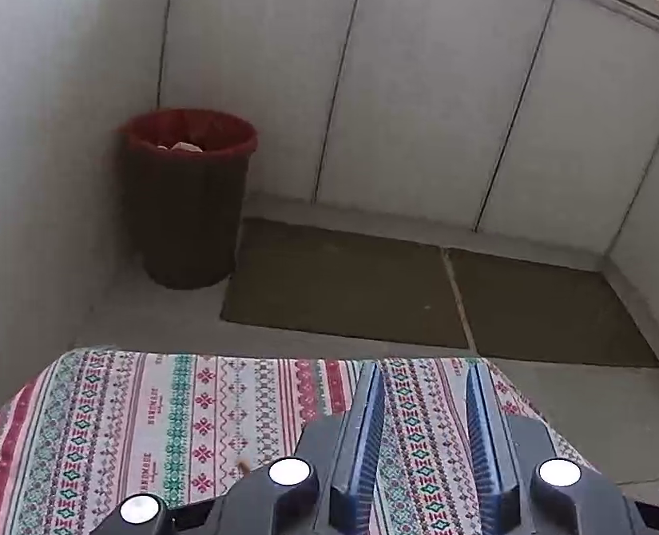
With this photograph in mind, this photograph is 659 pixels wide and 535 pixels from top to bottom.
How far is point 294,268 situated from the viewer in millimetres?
1089

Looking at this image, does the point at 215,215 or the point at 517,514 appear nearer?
the point at 517,514

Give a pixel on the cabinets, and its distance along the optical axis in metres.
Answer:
(446, 80), 0.973 metres

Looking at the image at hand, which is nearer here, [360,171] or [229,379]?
[229,379]

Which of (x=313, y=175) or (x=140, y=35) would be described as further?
(x=313, y=175)

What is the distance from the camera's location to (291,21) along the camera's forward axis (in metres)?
0.923

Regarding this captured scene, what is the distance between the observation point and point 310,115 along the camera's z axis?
1.037 metres

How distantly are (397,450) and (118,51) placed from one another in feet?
2.546

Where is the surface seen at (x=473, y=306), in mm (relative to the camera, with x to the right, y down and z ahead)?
(321, 88, 1071)

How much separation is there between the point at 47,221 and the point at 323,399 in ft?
1.655

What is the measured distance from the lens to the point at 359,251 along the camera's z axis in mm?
1173

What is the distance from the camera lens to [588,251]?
3.948 feet

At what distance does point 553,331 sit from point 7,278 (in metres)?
1.060

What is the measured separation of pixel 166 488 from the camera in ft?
1.178

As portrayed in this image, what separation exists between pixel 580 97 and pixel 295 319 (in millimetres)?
792

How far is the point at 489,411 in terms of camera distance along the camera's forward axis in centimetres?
9.6

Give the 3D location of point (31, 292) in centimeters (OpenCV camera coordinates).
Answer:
(-44.5, 3.8, 63.1)

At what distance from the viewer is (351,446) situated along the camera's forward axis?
0.300ft
